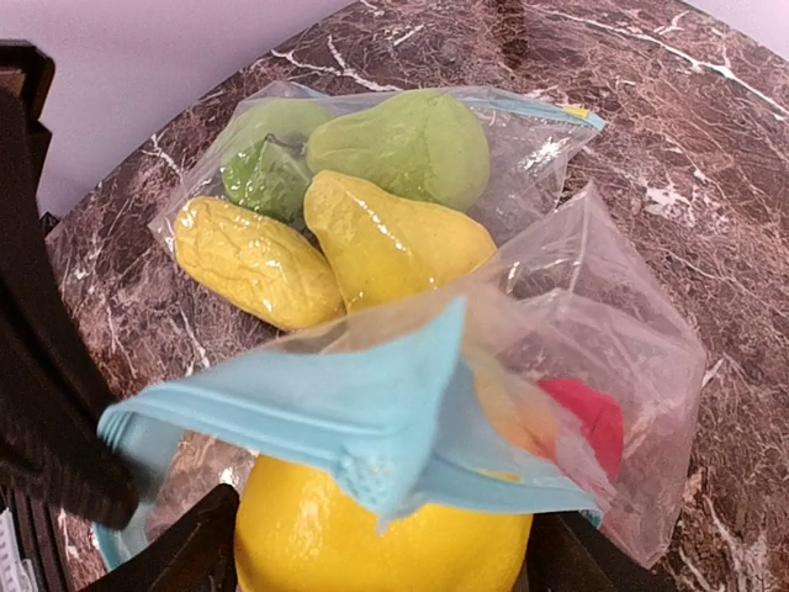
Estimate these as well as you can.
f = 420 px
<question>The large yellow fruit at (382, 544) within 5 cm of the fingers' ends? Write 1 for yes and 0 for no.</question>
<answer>1</answer>
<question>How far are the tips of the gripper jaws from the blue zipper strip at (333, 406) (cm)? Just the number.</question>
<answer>5.0</answer>
